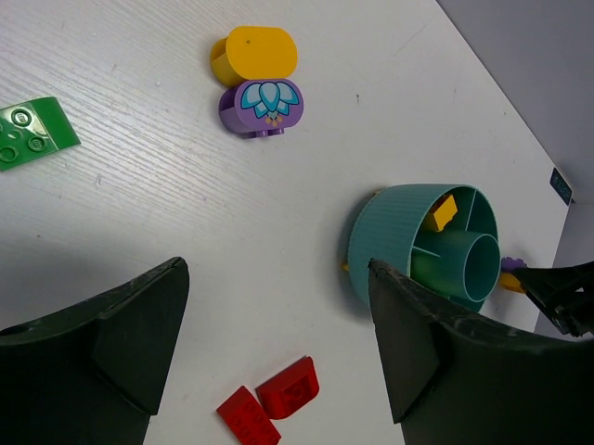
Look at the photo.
To stack the lime green lego at (35,129) on top of the purple two-by-four brick at (256,108), which way across the picture must the lime green lego at (35,129) be moved, right or left?
right
Someone directly in front of the camera, looking back at it, wants to face the lime green lego at (35,129). Should they turn left or right?
right
